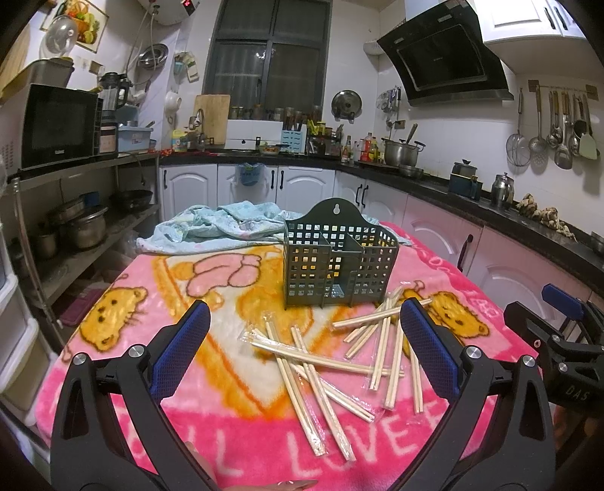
Q: From this vantage point, how far off is point (438, 342)? (Unit: mm) Roughly is fine.
A: 73
Q: Quick one: point (314, 400) or point (212, 166), which is farther out from the camera?
A: point (212, 166)
Q: Give me the depth of point (491, 281). (Unit: mm) Roughly is fine.
A: 474
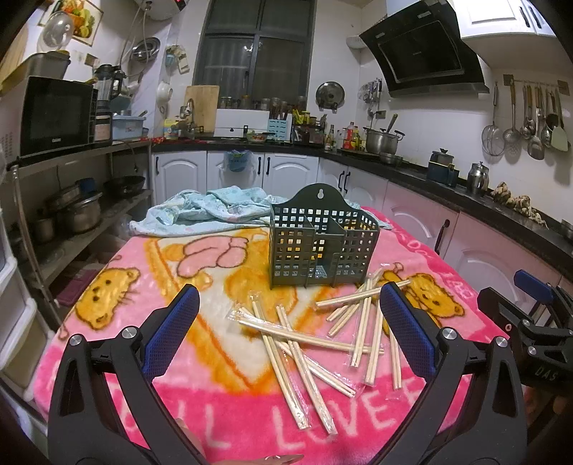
Q: From this vantage point, how far off is point (464, 277)? (Unit: mm) Roughly is fine.
A: 477
Q: Quick one: point (167, 257) or point (270, 179), which is farther out from the camera?
A: point (270, 179)
Q: Give me the depth of point (287, 396). (Unit: mm) Roughly is fine.
A: 177
